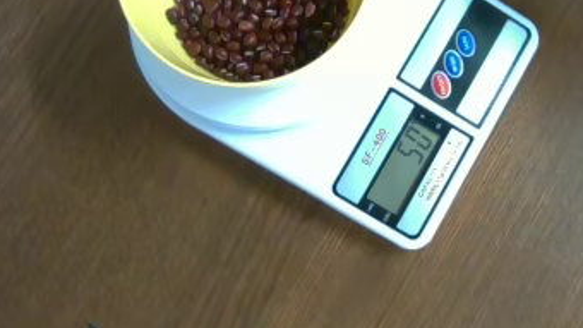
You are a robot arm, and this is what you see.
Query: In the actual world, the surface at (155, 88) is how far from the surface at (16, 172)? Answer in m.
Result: roughly 0.101 m
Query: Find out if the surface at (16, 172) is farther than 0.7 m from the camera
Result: no
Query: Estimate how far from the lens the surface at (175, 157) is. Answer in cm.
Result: roughly 34.5 cm
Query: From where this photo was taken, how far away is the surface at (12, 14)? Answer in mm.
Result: roughly 374 mm
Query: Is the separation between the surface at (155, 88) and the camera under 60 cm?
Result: yes
